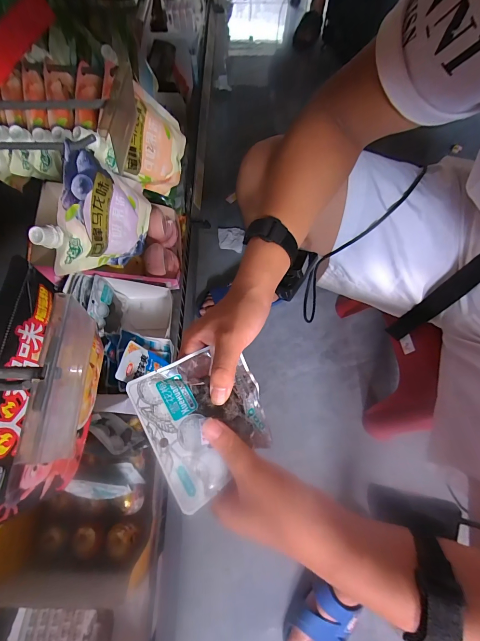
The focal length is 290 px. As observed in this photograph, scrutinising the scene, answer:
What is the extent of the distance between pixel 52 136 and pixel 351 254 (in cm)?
42.8

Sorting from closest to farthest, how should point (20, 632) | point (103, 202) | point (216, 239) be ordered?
1. point (103, 202)
2. point (20, 632)
3. point (216, 239)

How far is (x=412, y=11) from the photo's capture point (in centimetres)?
22.7

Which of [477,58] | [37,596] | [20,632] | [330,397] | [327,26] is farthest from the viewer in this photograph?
[327,26]

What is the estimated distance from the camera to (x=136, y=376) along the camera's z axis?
0.515 metres

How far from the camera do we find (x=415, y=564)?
0.229 m

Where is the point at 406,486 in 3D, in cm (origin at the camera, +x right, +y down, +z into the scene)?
(34.7, 34.4, 65.4)

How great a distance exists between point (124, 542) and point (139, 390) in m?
0.348

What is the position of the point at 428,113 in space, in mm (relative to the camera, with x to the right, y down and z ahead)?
(176, -194, 276)

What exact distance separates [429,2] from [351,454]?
0.741 meters

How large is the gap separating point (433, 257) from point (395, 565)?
0.392 metres

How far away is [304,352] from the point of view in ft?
2.765

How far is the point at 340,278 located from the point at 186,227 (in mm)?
430

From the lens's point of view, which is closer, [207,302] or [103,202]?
[103,202]

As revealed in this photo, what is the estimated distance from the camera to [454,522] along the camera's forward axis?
269mm

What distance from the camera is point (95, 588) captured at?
395mm

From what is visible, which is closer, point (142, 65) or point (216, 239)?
point (142, 65)

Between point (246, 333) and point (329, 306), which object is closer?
point (246, 333)

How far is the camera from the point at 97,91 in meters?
0.327

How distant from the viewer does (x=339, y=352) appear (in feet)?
2.727

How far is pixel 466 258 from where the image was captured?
0.438 m

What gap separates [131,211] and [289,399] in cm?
60.5

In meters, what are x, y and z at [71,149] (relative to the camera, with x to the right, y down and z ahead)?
(-0.151, -0.153, 0.248)
